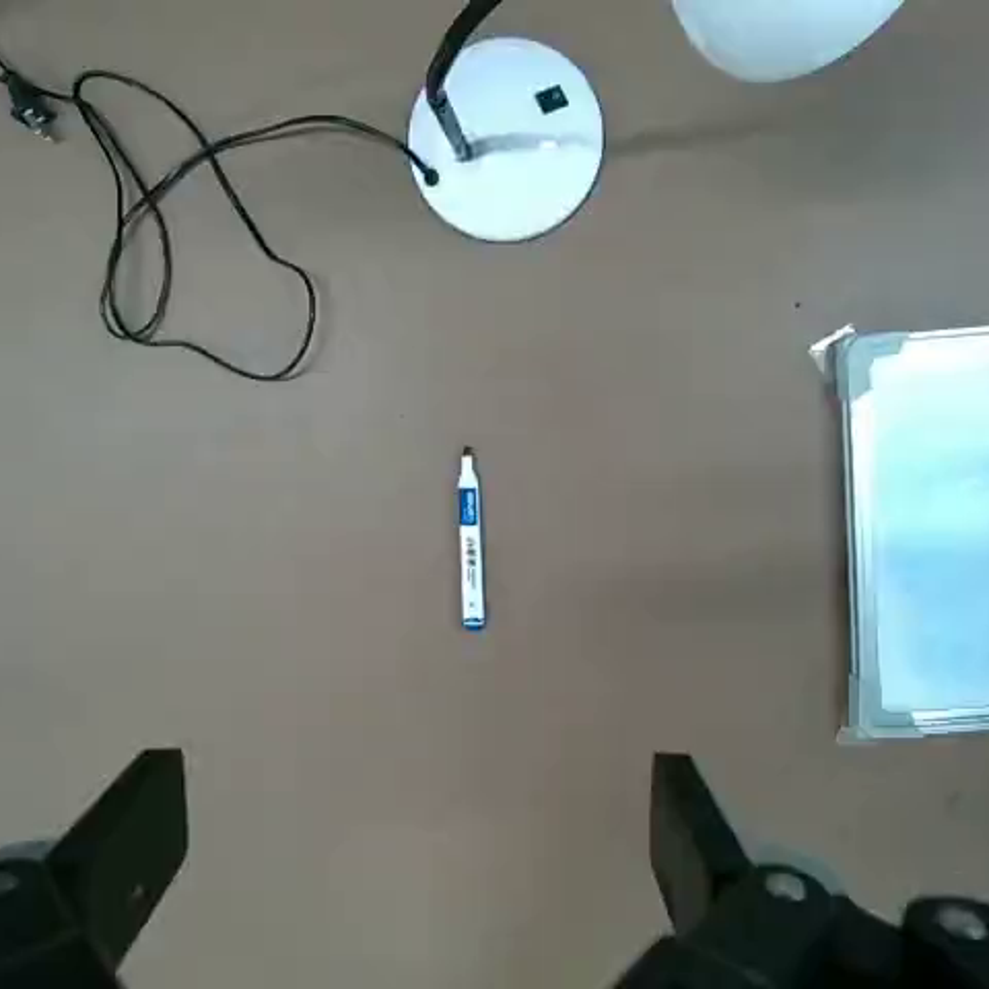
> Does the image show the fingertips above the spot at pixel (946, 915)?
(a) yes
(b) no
(a) yes
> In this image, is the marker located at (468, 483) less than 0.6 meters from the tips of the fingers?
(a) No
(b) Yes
(b) Yes
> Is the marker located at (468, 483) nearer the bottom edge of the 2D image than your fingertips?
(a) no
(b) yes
(a) no
